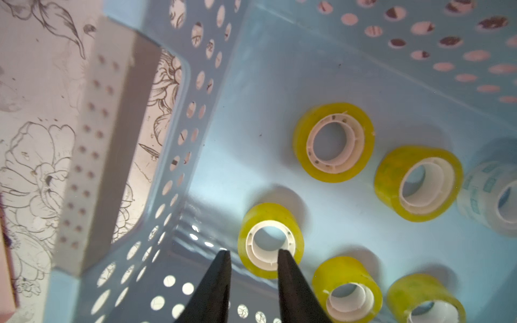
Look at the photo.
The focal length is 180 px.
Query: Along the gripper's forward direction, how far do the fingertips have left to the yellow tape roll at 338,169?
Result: Close to 0.045 m.
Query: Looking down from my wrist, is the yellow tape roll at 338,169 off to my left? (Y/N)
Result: N
